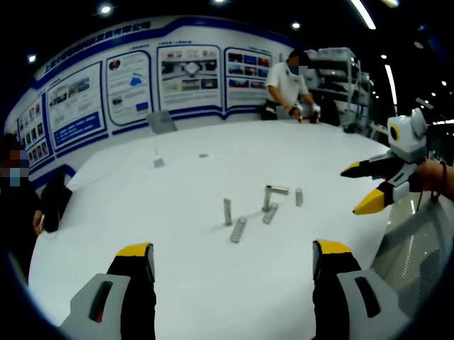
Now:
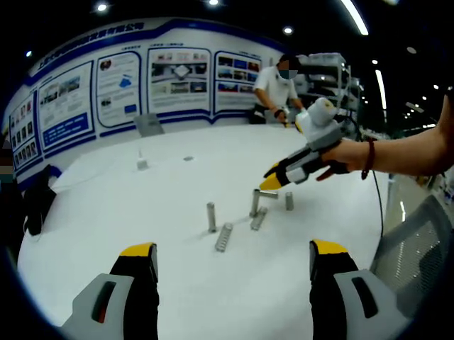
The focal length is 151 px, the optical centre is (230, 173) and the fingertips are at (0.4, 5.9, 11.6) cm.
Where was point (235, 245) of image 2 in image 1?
[249, 238]
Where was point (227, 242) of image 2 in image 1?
[241, 235]
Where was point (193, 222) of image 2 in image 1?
[209, 216]
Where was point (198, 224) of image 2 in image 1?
[213, 218]
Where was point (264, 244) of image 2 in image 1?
[275, 238]
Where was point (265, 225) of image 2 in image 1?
[276, 219]
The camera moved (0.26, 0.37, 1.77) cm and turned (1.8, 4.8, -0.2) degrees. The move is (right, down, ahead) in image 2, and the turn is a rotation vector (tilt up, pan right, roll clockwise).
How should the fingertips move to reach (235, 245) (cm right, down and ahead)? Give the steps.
Same point in image 1: (249, 238)
Lens distortion: small
Corrected for the turn = (249, 238) rotated by (-1.8, -4.8, 0.2) degrees = (236, 243)
Shift in y = 243 - 245 = -2 px, too small to triangulate
Depth: about 21.8 cm
Right of the camera: about 0.9 cm
Down from the camera: about 11.4 cm
Offset = (right, down, depth) - fingertips = (0.9, 11.4, 21.8) - (0.4, 5.9, 11.6) = (0.5, 5.5, 10.2) cm
If I closed now, would that point be between the fingertips? no
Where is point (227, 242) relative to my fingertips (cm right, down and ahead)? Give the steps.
Same point in image 1: (241, 235)
Lens distortion: small
Corrected for the turn = (241, 235) rotated by (-1.8, -4.8, 0.2) degrees = (228, 240)
Shift in y = 240 - 242 = -2 px, too small to triangulate
Depth: about 22.3 cm
Right of the camera: about -0.4 cm
Down from the camera: about 11.1 cm
Offset = (right, down, depth) - fingertips = (-0.4, 11.1, 22.3) - (0.4, 5.9, 11.6) = (-0.8, 5.2, 10.7) cm
If I closed now, would that point be between the fingertips? no
